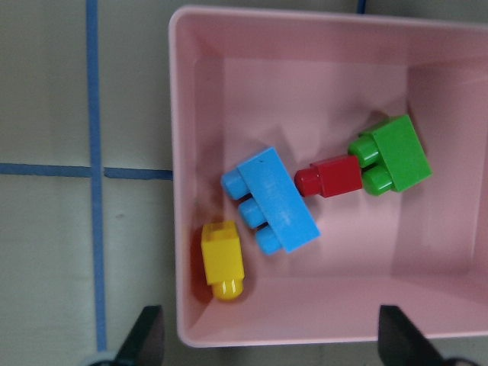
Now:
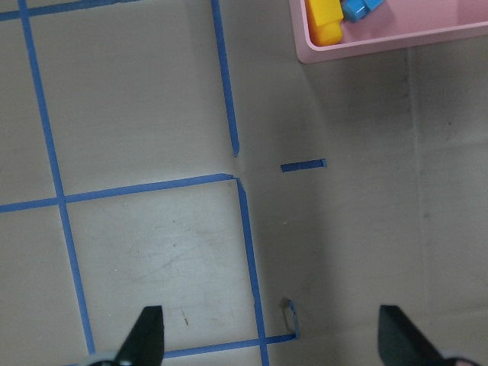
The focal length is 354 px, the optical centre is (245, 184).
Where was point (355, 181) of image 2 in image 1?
out of view
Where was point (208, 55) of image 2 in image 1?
[79, 255]
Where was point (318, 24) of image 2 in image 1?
[210, 281]
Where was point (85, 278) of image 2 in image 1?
out of view
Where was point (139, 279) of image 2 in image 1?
out of view
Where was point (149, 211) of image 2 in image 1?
out of view
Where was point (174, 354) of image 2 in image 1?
out of view
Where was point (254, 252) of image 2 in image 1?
out of view
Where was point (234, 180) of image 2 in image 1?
out of view
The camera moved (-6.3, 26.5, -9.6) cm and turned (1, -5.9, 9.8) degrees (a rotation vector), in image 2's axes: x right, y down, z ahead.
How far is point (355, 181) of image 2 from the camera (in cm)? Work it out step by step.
Match in image 1: out of view, so can't triangulate
Depth ≈ 47.7 cm
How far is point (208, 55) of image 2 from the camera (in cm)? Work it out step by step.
Match in image 1: (79, 255)
Lens distortion: small
Without the rotation = (79, 255) rotated by (-1, 5.9, -9.8) degrees = (135, 282)
Shift in y = 282 − 55 = 227 px
Pixels from centre = 282 − 184 = 98 px
Depth = (focal length × move down − pixels from centre × move ahead) ÷ shift = (354 × 26.5 − 98 × (-9.6)) ÷ 227 = (9381 − (-940.8)) ÷ 227 = 10321.8 ÷ 227 = 45.5 cm
